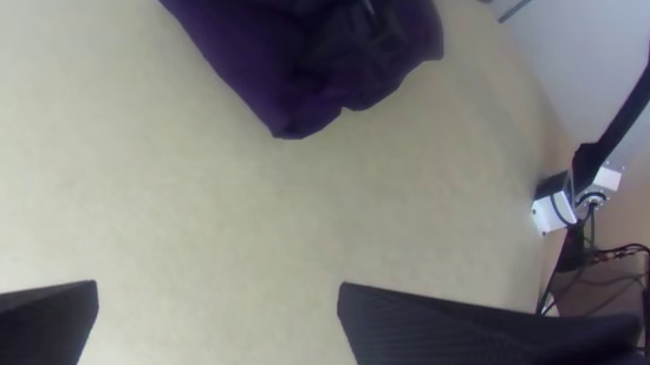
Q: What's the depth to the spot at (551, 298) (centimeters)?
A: 53.1
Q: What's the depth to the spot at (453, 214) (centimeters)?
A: 45.8
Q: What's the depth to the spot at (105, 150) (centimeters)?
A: 27.7
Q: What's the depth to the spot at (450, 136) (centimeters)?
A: 50.1
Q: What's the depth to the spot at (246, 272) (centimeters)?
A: 30.8
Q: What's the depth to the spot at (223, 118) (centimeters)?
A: 34.0
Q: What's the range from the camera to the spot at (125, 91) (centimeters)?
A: 30.0
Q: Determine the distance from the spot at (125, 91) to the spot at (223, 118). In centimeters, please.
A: 8.7
